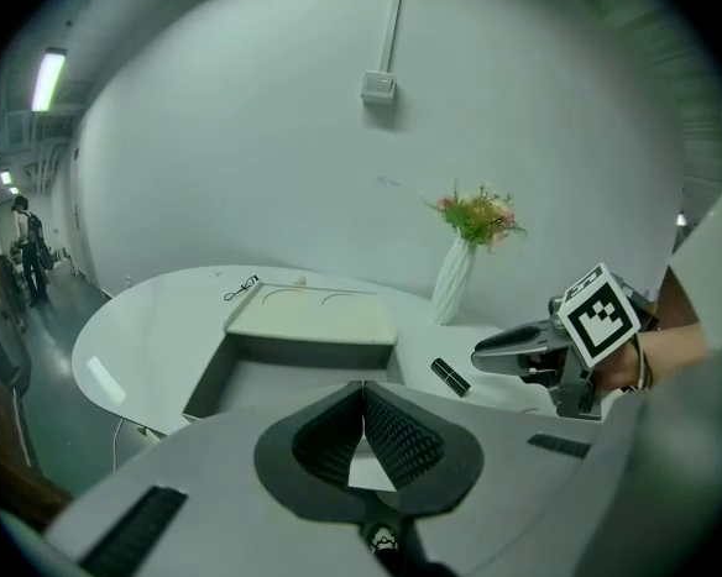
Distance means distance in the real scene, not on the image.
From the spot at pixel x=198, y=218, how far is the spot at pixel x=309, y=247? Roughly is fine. 529mm
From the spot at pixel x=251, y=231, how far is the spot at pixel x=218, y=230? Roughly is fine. 173mm
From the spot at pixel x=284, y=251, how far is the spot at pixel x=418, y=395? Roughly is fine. 629mm
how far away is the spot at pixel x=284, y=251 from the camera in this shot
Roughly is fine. 614mm
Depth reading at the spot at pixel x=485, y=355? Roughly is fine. 205mm
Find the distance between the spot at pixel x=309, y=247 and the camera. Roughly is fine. 597mm
